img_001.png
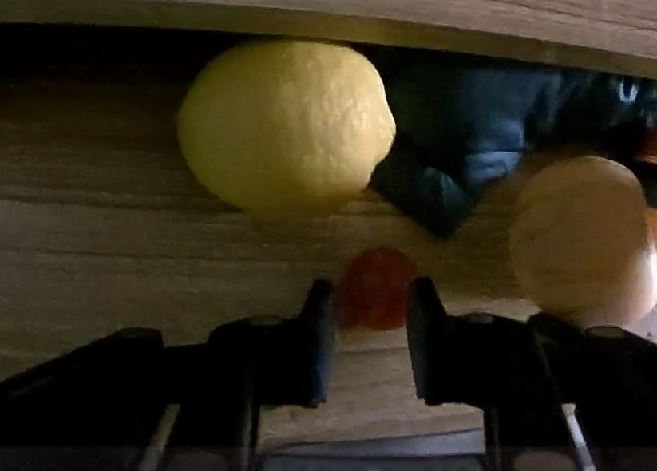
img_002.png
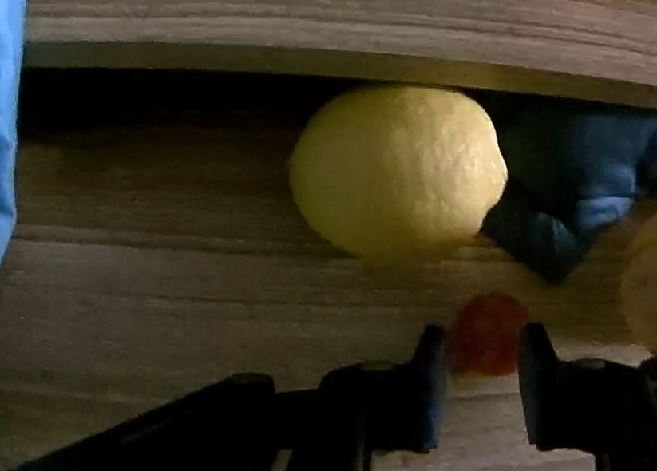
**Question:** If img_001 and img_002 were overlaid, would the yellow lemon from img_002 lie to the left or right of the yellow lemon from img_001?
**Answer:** right

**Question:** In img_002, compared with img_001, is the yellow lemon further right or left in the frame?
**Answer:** right

